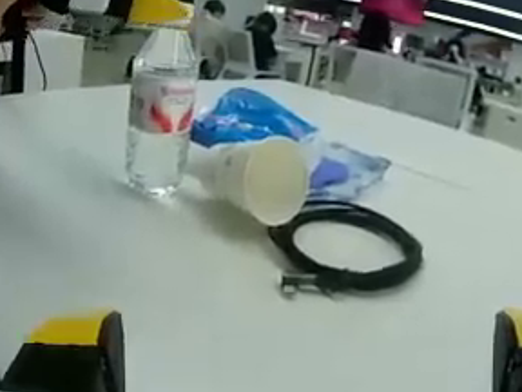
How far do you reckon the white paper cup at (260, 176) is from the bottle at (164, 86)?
118 millimeters.
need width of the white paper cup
87 millimeters.
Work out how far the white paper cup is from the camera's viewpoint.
309 millimeters.
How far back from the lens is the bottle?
323 millimeters.
